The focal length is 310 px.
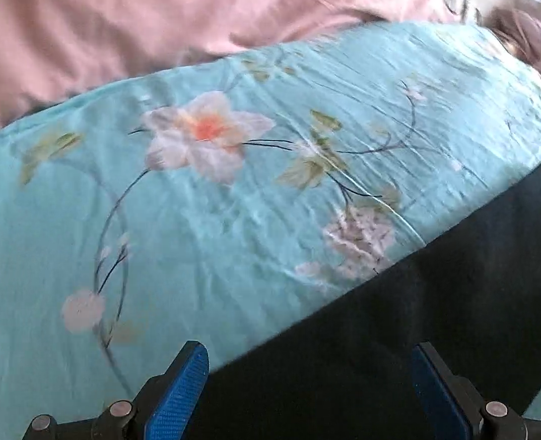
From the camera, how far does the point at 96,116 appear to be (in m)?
0.248

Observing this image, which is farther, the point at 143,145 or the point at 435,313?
the point at 143,145

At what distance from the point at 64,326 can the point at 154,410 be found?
0.128 meters

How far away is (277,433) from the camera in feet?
0.388

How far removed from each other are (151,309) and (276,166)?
13.0 centimetres

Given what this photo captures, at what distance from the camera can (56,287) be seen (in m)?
0.167

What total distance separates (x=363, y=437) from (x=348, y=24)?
0.473 m

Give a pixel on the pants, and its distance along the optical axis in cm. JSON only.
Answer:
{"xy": [365, 360], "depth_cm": 13.4}

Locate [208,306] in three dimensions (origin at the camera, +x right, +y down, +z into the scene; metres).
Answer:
(-0.035, 0.047, 0.164)

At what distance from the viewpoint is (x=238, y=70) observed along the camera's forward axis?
0.971ft

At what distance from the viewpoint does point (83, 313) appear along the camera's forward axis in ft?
0.520

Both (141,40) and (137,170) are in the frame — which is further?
(141,40)

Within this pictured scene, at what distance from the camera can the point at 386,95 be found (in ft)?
0.901

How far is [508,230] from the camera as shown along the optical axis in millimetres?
163

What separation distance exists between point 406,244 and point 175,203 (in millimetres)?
155

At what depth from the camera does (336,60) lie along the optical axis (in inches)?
12.64

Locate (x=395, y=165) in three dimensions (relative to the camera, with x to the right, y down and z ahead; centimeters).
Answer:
(9.2, -4.2, 21.6)

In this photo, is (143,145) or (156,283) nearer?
(156,283)
